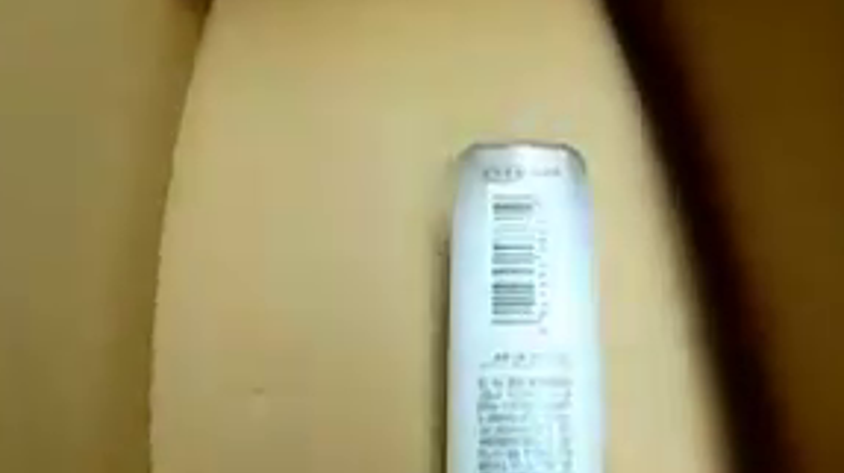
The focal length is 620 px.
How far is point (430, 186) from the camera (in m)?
0.157
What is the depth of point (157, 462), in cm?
12.2
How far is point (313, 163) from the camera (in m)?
0.158
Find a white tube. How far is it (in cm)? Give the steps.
Pixel: (521, 342)
Endpoints: (448, 446), (601, 446)
Size in the image = 601 - 448 = 153 px
Actual size ≈ 2.7 cm
Depth = focal length · actual size / size in the image = 620 · 2.7 / 153 = 10.9 cm
